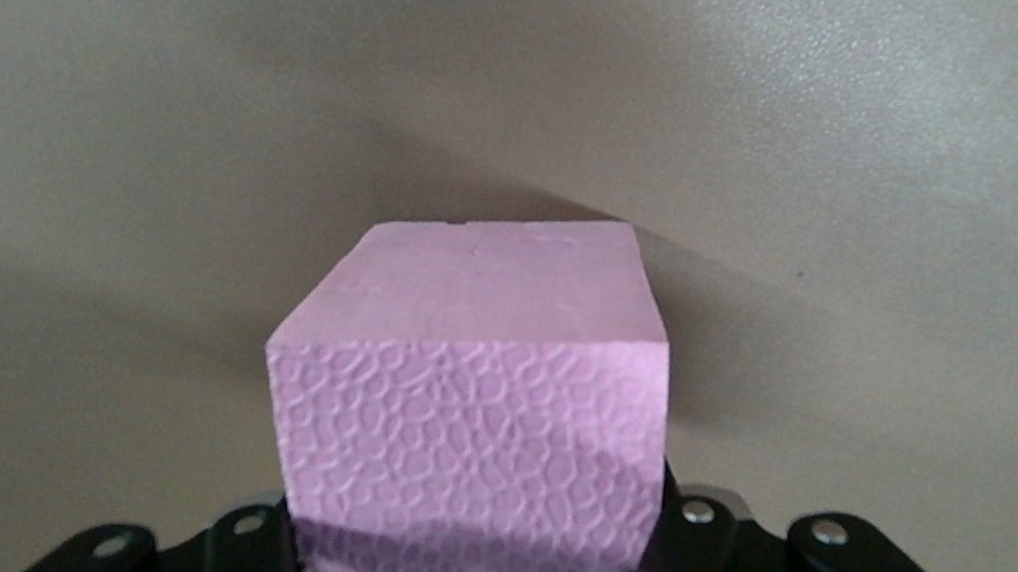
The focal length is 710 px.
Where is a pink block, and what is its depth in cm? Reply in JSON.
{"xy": [471, 373], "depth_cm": 10.1}
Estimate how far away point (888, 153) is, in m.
0.150
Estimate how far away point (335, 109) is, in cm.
16.1
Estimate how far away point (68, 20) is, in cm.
16.3
